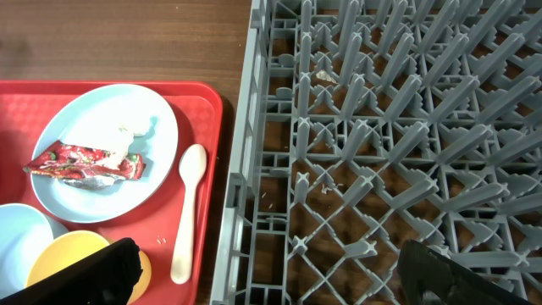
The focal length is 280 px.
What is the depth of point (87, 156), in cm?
33.7
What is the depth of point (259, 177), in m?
0.313
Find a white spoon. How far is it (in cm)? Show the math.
Pixel: (192, 165)
Opposite edges: (176, 283), (195, 144)
Size in the image = √((195 − 176)² + (283 − 144)²) = 140 px
Actual size ≈ 15.6 cm
Distance from the camera = focal length × actual size ÷ size in the image = 280 × 15.6 ÷ 140 = 31.2 cm
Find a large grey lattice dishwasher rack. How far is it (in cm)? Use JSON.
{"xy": [480, 138], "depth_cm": 24.1}
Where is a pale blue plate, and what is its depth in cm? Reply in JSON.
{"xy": [81, 206], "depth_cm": 32.3}
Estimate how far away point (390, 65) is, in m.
0.317
